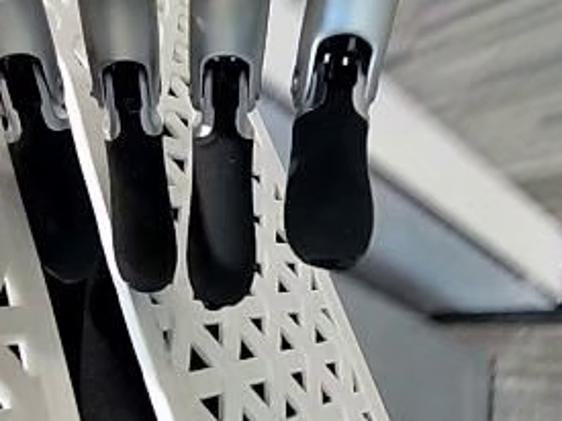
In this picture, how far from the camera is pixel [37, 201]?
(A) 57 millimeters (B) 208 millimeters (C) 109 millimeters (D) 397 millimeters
(C)
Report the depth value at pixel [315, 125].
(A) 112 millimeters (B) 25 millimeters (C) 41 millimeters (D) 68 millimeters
(A)
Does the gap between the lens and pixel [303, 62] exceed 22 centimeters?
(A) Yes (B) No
(B)
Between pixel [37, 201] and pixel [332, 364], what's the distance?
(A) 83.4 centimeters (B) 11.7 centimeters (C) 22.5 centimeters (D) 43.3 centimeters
(B)
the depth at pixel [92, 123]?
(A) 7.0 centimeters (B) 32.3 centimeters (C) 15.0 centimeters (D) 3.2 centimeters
(C)
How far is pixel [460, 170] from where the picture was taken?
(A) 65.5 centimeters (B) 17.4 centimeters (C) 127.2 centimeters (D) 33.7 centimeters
(A)
